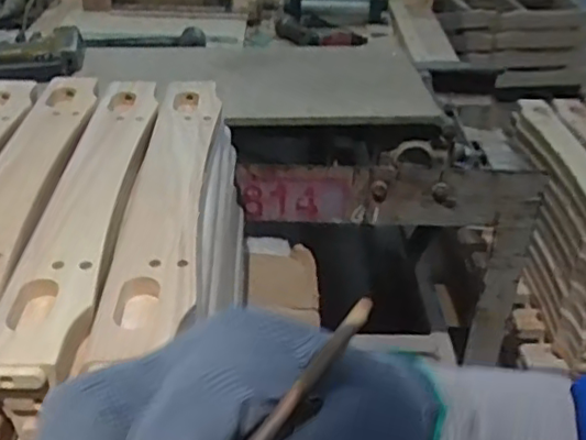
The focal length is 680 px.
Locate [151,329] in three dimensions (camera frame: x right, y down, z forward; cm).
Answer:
(-10.1, 7.8, 48.4)

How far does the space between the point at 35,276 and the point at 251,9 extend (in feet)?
5.099

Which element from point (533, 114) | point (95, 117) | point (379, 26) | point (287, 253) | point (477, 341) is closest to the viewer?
point (95, 117)

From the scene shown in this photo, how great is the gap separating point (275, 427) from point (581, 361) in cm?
125.4

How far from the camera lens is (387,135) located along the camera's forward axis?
1.045 meters

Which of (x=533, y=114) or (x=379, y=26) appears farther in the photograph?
(x=379, y=26)

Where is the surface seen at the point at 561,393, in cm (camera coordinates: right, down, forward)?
(13.9, 9.0, 36.0)

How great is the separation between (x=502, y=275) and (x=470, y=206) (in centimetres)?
17.7

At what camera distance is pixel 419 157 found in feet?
3.445

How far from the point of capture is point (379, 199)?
42.43 inches

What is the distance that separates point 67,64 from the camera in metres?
1.063

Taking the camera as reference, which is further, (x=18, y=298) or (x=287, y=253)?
(x=287, y=253)

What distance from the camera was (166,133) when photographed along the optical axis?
0.755 metres

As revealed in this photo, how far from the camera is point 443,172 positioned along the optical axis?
106.2 centimetres

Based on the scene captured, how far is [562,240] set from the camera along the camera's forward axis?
1.199m

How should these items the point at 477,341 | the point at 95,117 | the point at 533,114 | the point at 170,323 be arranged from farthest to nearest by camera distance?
the point at 533,114 > the point at 477,341 > the point at 95,117 > the point at 170,323

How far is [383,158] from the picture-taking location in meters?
1.087

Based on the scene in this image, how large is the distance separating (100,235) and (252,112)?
723 mm

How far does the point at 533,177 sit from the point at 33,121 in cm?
73.9

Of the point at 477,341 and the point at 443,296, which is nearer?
the point at 477,341

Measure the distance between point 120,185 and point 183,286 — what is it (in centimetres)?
18.1

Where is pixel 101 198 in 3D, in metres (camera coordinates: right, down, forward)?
(-0.180, -0.020, 0.637)

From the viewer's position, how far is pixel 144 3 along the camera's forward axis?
188.2 centimetres
